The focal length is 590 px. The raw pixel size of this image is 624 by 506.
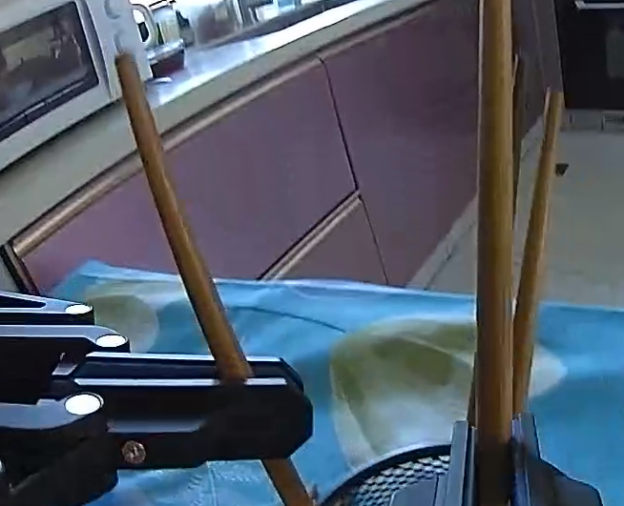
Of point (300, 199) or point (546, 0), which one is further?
point (546, 0)

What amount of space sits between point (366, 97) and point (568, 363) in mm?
1111

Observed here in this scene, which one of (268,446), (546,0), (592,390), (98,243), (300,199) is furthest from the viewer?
(546,0)

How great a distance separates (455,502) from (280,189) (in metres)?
1.040

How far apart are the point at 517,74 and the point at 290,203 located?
145.9 centimetres

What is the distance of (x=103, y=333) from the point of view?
0.476 ft

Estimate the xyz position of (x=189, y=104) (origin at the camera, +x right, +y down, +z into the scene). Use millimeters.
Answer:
(-207, -235, 915)

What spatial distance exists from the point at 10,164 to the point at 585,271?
1431mm

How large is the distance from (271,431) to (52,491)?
1.92 inches

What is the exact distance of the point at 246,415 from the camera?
0.117 m

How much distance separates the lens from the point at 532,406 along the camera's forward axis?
0.894 ft

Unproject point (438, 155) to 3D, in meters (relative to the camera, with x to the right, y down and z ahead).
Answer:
(0.351, -0.278, 1.622)

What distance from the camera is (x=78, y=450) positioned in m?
0.096

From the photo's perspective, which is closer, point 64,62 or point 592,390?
point 592,390

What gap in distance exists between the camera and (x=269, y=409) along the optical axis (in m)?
0.119

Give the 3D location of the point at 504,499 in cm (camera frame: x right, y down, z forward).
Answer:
(3.5, 4.7, 10.0)

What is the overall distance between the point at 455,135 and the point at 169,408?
169.9 centimetres

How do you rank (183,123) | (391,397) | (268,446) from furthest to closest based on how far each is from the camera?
(183,123) > (391,397) > (268,446)

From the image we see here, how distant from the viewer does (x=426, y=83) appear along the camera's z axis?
1.532m

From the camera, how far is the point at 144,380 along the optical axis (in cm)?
11.8

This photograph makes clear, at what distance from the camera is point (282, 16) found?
167.0 cm

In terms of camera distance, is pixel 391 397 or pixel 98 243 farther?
pixel 98 243

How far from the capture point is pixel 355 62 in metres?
1.261
